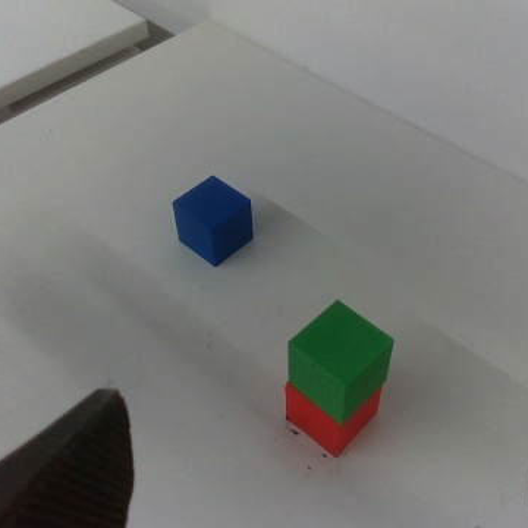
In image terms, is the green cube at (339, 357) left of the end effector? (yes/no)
No

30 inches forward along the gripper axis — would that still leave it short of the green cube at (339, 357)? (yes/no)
No

